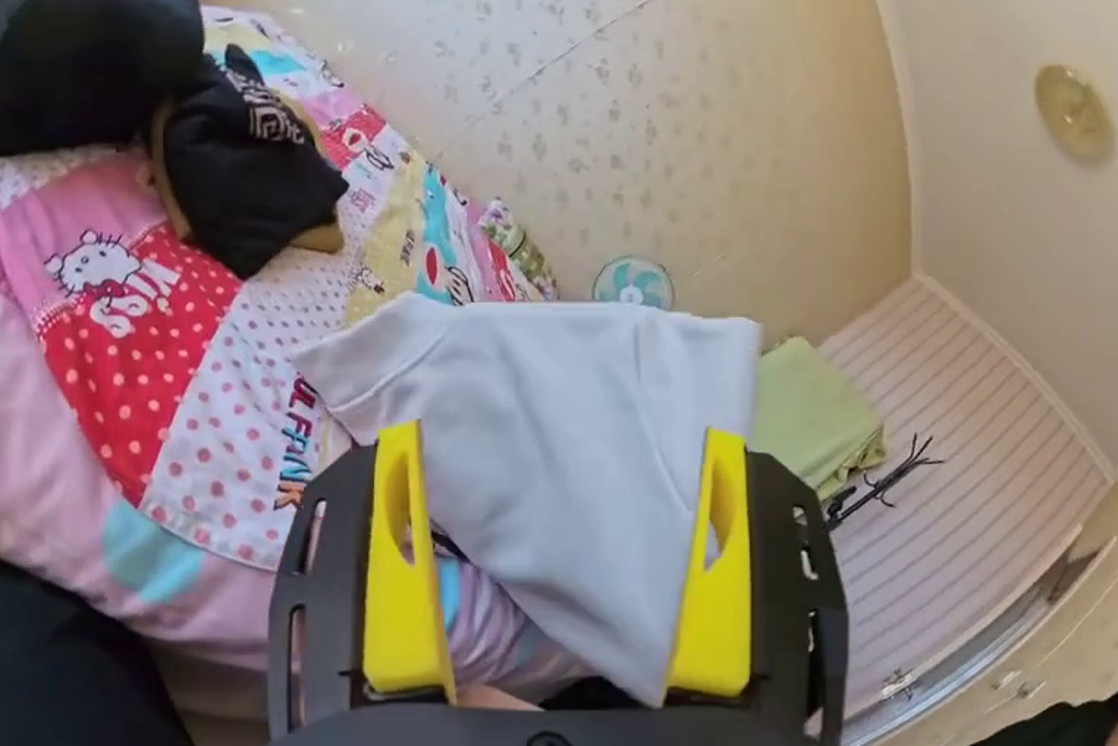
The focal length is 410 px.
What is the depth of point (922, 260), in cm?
226.5
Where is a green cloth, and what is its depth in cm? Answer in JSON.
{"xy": [813, 419], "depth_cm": 228.5}
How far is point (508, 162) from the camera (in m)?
1.463
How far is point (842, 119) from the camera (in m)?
1.509
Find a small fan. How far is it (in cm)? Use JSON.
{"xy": [628, 282], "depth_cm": 178.2}
